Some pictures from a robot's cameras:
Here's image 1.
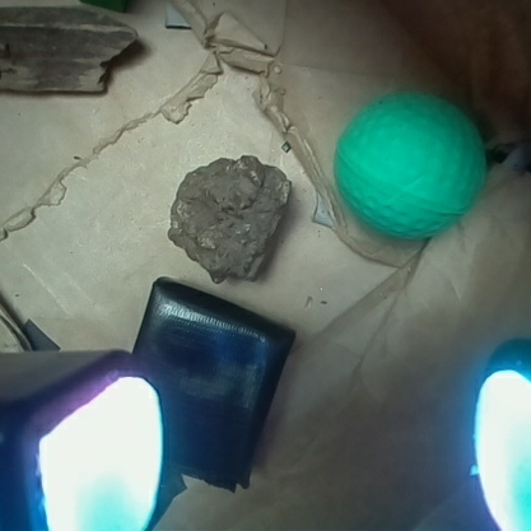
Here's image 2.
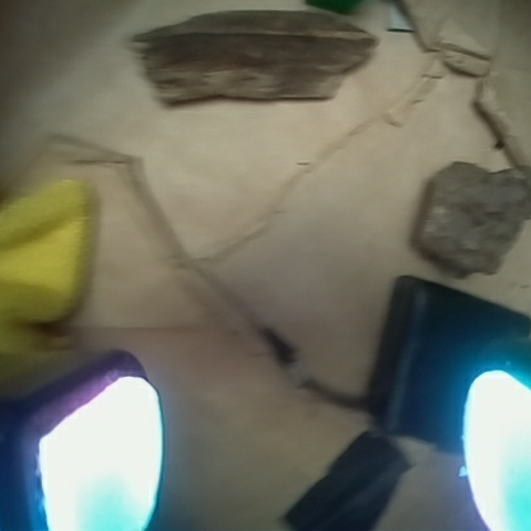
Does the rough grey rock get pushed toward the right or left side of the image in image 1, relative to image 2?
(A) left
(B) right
(A) left
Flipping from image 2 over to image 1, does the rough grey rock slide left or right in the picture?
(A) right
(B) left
(B) left
